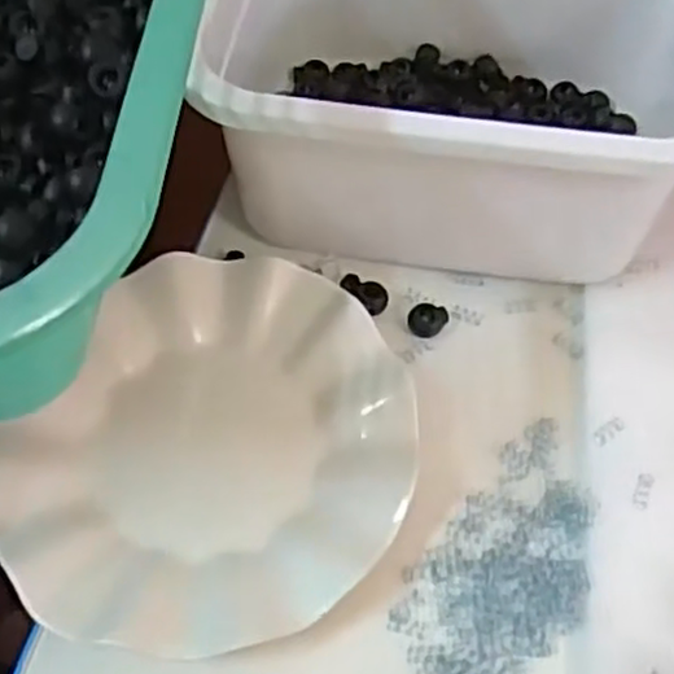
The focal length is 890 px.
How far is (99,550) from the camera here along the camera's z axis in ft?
1.23

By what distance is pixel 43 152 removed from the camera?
33.4cm

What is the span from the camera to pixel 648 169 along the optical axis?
1.205ft

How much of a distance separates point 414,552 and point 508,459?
2.50 inches

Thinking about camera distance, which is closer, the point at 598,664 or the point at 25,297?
the point at 25,297

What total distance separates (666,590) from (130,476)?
234mm

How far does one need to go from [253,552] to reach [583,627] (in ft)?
0.46

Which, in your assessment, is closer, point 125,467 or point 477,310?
point 125,467

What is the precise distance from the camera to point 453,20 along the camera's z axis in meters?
0.52

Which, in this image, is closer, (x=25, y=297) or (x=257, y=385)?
(x=25, y=297)

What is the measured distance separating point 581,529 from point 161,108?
25.9cm

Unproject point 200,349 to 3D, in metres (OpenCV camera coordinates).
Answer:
(-0.065, 0.006, 0.428)

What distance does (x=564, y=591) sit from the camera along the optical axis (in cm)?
38.0

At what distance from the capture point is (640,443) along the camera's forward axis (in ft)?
1.34

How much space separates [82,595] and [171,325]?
13.1 centimetres

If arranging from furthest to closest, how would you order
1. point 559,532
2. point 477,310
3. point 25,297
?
point 477,310, point 559,532, point 25,297

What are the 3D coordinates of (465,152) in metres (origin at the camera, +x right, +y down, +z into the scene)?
(0.054, -0.077, 0.367)

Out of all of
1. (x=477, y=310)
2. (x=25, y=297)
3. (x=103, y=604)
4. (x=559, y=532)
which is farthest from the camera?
(x=477, y=310)

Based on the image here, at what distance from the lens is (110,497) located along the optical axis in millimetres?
390

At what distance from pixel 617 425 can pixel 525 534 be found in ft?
0.23

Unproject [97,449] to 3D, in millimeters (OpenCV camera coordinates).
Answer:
(-106, 49, 402)

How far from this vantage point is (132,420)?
1.349 ft

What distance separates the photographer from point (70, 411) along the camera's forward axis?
40.6 cm
